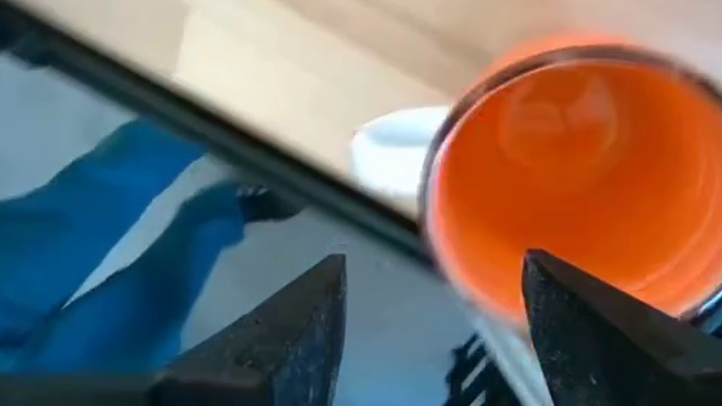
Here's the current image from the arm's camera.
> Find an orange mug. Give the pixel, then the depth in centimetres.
x=594, y=181, 19.9 centimeters
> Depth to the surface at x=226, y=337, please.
It's roughly 6.8 centimeters from the lens.
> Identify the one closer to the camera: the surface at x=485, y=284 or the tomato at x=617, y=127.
I can't answer that: there isn't a tomato in the photo.
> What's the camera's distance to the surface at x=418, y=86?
It's roughly 22.9 centimeters from the lens.
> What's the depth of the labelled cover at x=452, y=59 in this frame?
I can't answer that: there isn't a labelled cover in the photo.
